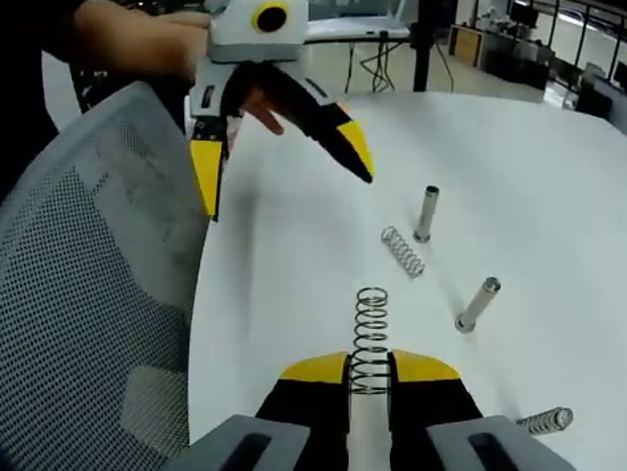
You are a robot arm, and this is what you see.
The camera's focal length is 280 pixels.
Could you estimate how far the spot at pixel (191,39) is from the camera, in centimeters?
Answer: 20.8 centimeters
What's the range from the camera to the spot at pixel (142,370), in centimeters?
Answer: 18.0 centimeters
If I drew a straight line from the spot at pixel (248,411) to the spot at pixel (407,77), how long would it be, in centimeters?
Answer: 341.7 centimeters
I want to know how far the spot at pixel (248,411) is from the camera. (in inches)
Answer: 6.4 inches
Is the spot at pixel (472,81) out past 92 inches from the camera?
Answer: yep
